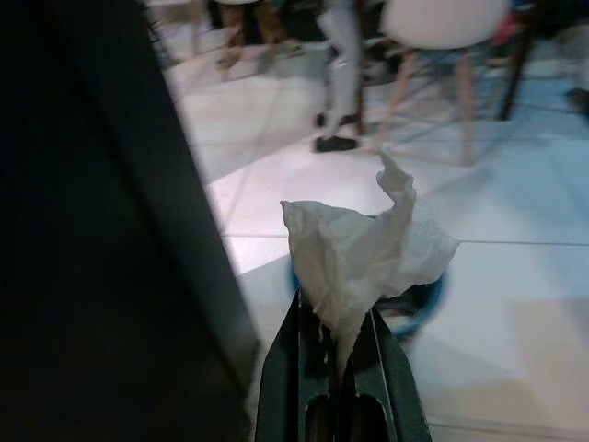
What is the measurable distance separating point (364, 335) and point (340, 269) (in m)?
0.014

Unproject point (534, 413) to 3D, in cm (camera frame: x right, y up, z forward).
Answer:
(47.0, -38.7, 75.2)

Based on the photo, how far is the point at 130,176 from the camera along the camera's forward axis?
39.2 cm

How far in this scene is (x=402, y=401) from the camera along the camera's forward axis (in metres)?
0.067

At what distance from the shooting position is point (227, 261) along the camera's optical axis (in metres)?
0.701

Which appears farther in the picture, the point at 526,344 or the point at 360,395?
the point at 526,344

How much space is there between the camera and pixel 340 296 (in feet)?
0.243

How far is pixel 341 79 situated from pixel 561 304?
885 mm

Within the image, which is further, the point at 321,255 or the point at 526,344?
the point at 526,344

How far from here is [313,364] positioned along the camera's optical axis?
0.236 ft

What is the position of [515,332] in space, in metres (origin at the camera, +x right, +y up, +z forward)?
(0.484, -0.252, 0.840)

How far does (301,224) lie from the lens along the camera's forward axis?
0.087m

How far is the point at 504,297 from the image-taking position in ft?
2.947

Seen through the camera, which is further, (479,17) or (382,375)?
(479,17)

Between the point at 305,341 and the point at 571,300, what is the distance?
3.383 feet

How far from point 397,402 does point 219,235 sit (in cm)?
60.4

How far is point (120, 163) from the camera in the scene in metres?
0.375

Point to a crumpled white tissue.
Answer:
(363, 253)
